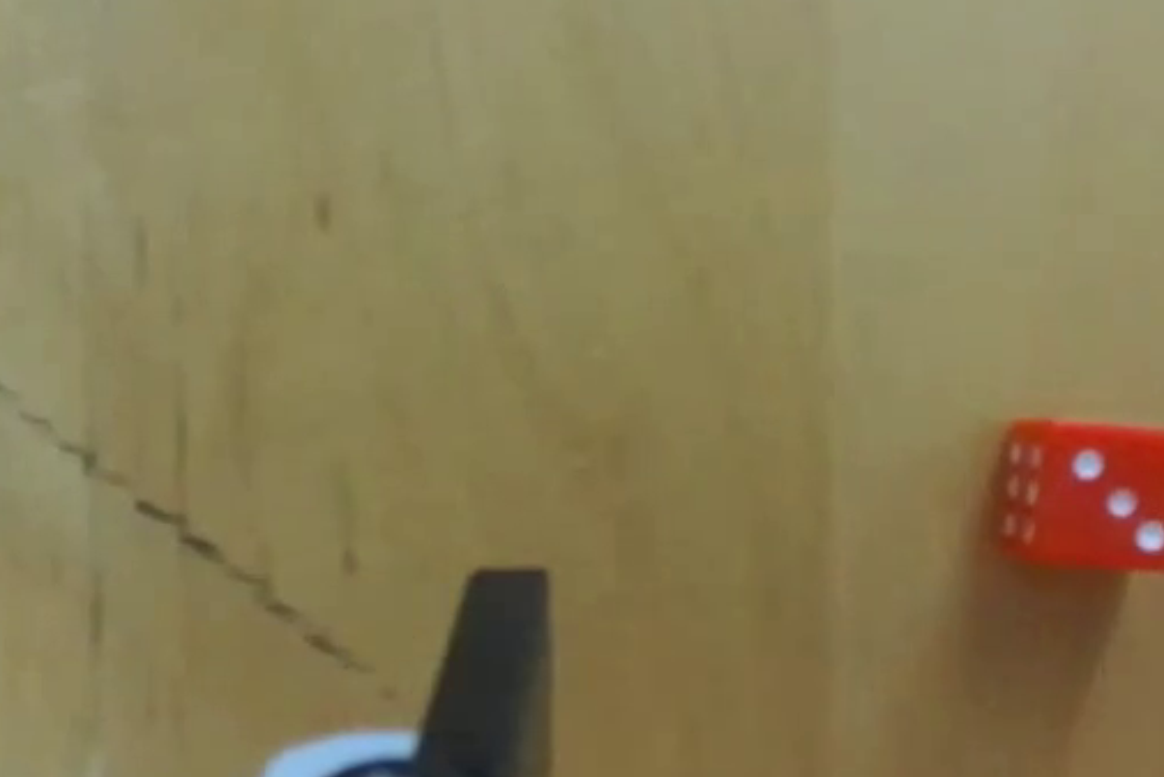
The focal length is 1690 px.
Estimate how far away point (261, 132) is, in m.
0.179
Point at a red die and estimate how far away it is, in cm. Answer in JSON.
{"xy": [1096, 480], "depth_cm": 17.5}
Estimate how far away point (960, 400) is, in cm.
18.7
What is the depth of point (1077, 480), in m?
0.175
